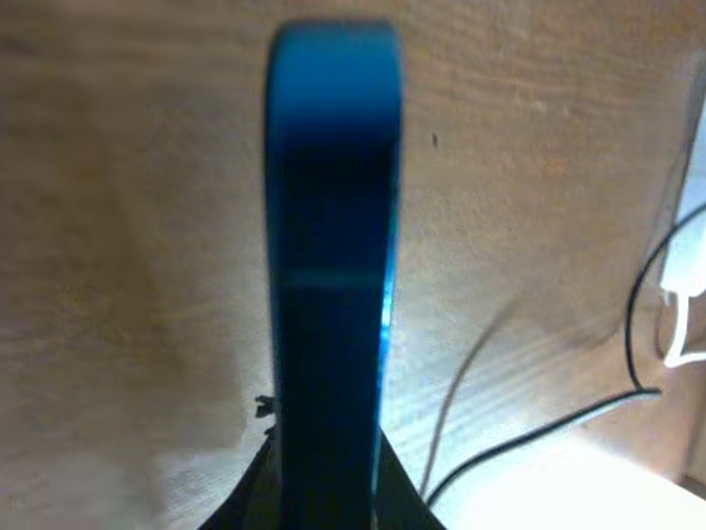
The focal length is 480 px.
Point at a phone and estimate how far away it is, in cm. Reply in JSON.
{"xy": [333, 251], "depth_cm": 4.9}
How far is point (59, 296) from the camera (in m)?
0.122
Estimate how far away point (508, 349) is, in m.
0.280
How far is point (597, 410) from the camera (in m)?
0.410
